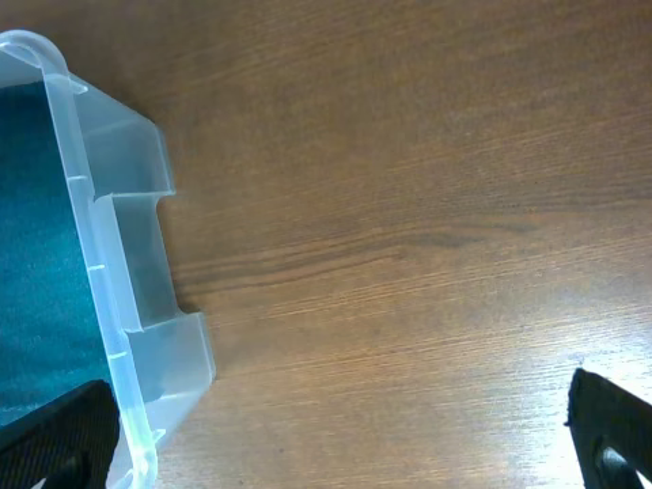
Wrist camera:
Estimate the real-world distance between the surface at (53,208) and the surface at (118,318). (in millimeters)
around 105 mm

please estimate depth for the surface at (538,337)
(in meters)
around 0.336 m

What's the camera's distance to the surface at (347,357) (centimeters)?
around 36.2 cm

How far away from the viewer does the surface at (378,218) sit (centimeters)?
around 35.1 cm

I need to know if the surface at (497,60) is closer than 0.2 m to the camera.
no

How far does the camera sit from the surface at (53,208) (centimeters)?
around 29.0 cm

